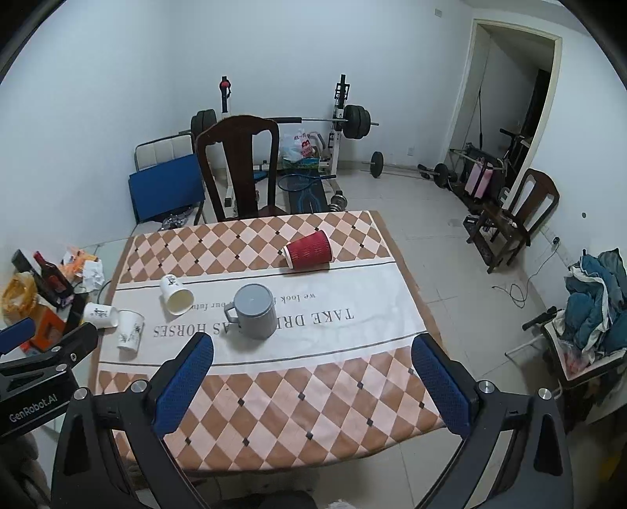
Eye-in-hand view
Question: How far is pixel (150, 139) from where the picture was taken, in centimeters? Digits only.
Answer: 123.6

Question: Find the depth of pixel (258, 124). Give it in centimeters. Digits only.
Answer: 102.6

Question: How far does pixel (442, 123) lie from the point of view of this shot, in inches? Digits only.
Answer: 87.0

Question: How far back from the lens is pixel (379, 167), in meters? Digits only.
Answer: 2.408

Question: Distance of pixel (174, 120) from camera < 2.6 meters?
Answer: yes

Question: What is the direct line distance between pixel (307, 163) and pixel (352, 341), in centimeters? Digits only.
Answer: 182.4

